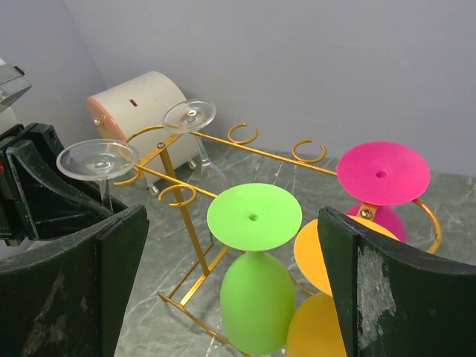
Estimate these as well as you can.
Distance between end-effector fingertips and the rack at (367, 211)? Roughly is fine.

0.14 m.

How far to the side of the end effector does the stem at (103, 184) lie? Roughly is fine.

Left by 0.13 m.

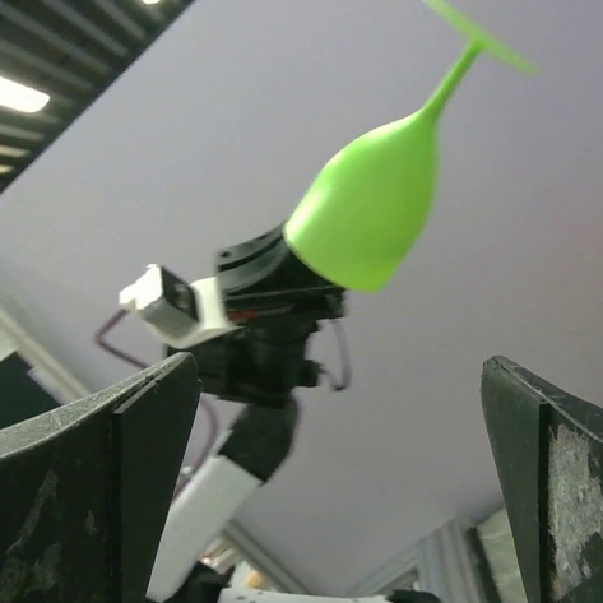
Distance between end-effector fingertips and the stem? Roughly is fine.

0.21 m.

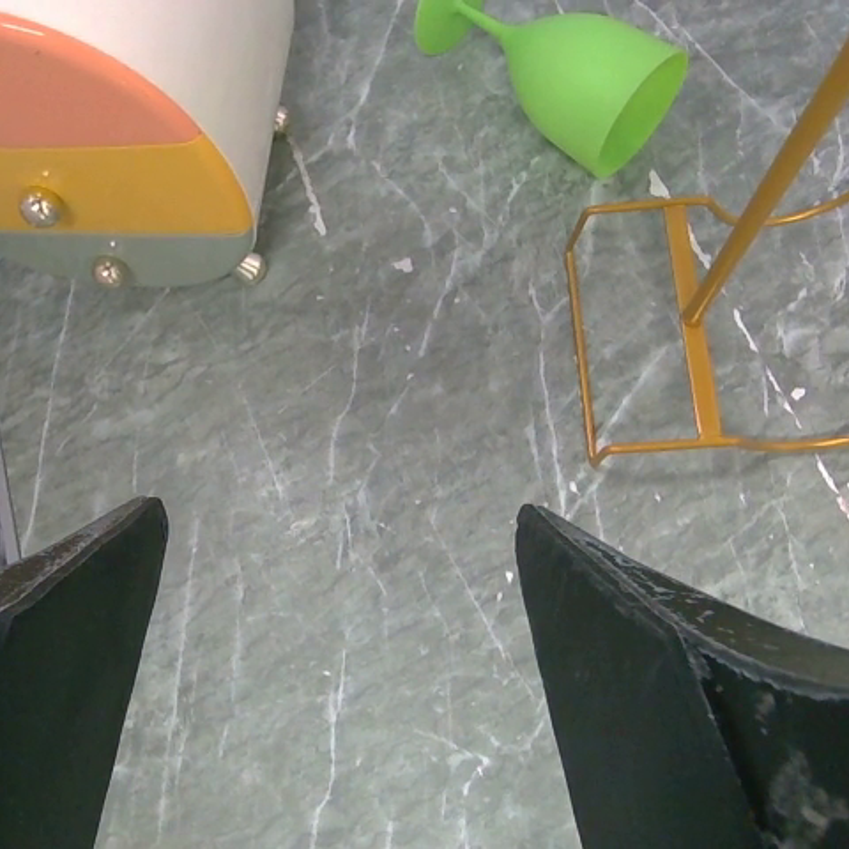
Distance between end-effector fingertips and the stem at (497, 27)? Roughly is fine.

0.45 m.

